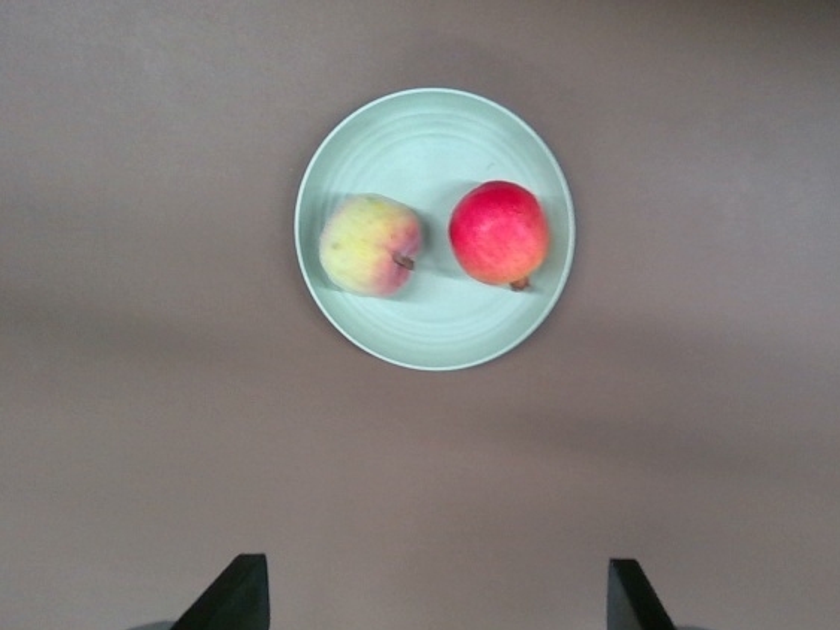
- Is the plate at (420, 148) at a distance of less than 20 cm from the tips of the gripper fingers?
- No.
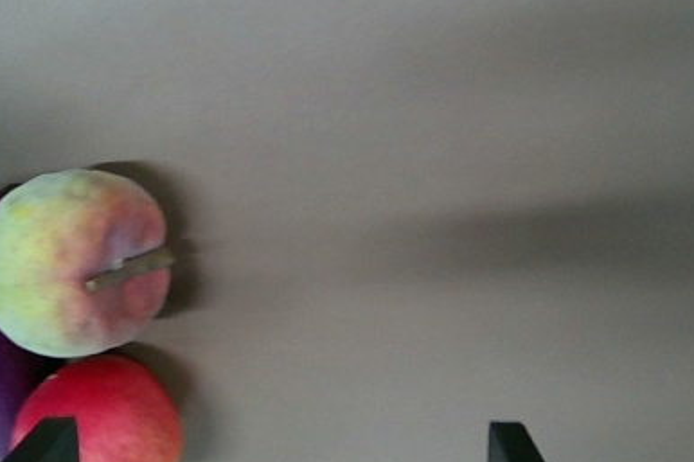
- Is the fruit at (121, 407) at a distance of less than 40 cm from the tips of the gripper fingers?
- Yes.
